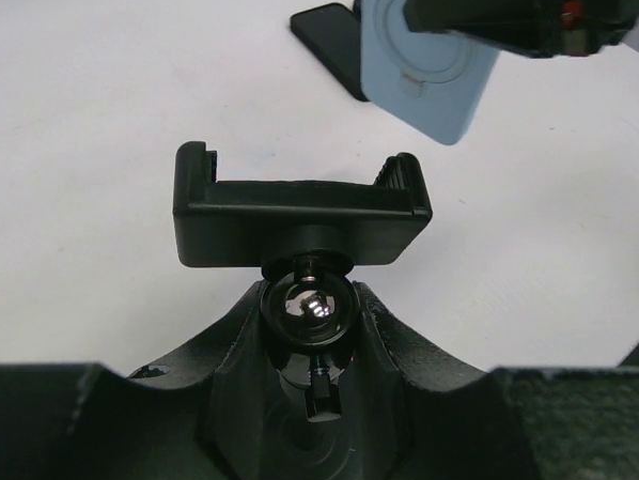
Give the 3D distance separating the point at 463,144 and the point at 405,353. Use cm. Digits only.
36.3
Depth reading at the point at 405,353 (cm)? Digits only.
8.7
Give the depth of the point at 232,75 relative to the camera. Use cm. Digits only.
42.7
